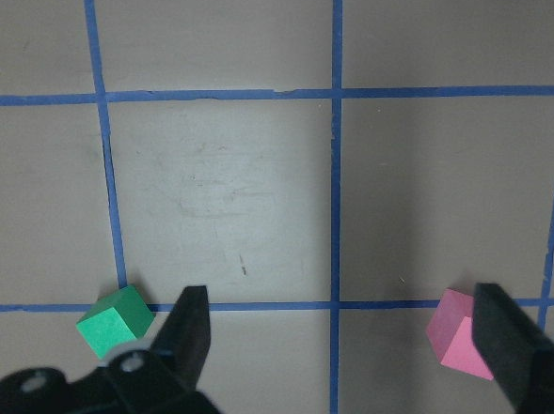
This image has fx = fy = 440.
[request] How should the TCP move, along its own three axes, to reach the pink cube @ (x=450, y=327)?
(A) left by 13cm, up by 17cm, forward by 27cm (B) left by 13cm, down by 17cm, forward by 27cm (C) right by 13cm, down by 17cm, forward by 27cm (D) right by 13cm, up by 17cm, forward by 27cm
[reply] (C) right by 13cm, down by 17cm, forward by 27cm
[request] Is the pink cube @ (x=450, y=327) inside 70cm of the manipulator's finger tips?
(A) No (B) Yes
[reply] (B) Yes
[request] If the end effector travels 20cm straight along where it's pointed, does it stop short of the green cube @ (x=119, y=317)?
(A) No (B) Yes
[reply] (B) Yes
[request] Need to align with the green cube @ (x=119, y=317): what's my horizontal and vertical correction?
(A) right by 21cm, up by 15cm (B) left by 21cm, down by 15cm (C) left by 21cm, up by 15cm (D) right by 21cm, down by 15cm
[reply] (B) left by 21cm, down by 15cm
